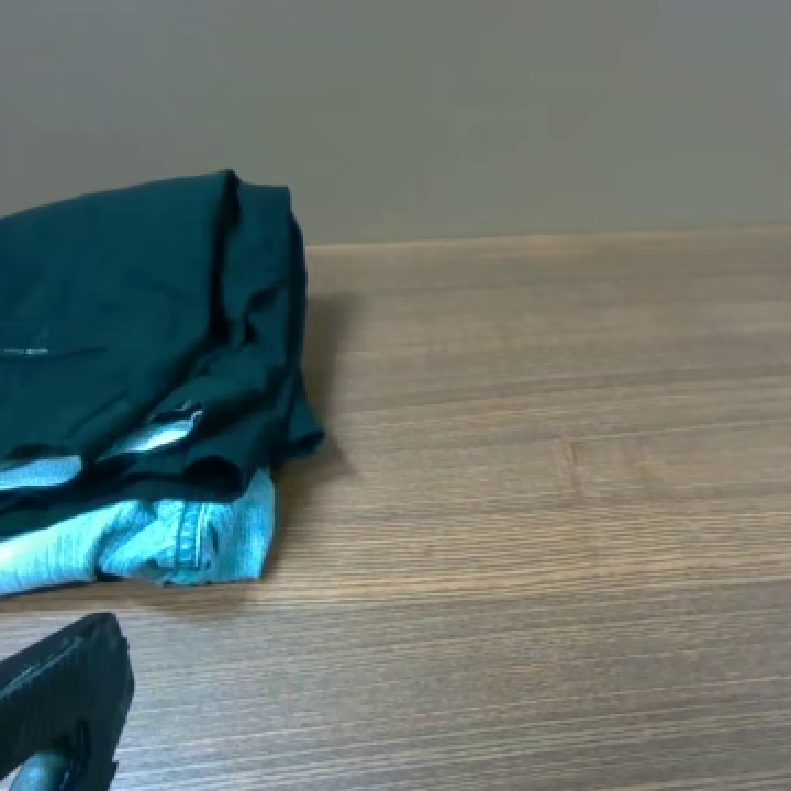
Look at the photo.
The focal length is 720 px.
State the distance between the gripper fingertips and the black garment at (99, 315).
Around 37.2 centimeters.
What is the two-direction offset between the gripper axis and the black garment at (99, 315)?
21.0 centimeters left, then 6.0 centimeters down.
